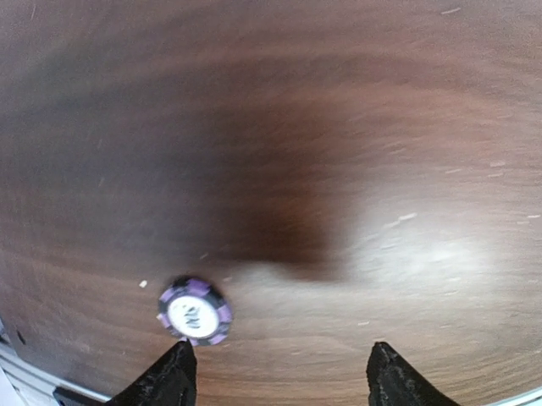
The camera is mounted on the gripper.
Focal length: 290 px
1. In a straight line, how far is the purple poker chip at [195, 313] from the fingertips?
Close to 2.5 in.
